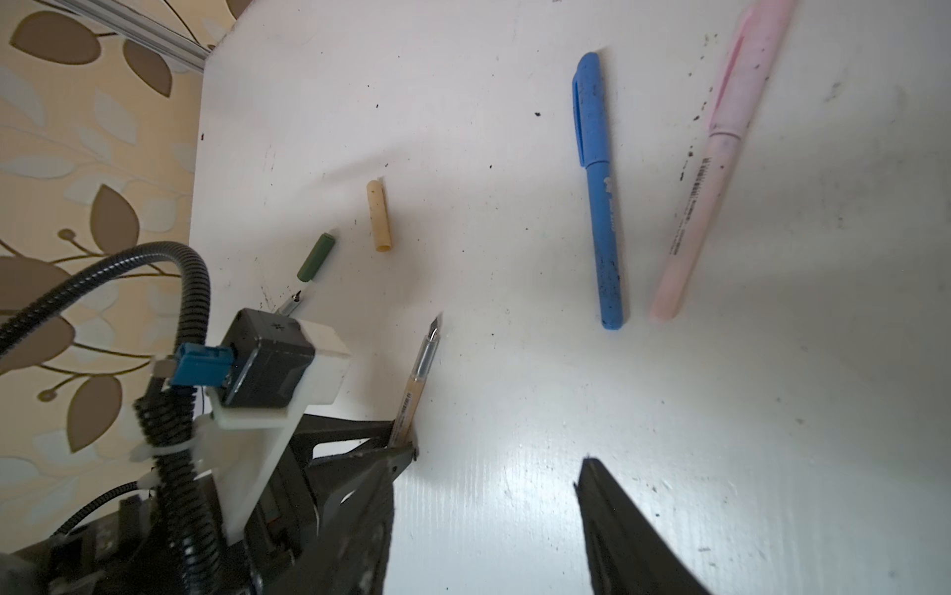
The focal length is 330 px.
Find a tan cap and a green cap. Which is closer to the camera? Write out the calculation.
Tan cap: at (380, 216), depth ~ 27.4 cm
Green cap: at (316, 258), depth ~ 32.5 cm
Compare the depths: 27.4 < 32.5
Closer to the camera: tan cap
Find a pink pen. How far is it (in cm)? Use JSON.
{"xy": [715, 165], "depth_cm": 14.8}
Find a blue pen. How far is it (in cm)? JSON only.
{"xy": [597, 190], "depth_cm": 17.2}
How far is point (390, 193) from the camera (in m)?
0.283
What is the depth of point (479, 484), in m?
0.210
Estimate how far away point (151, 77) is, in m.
0.613
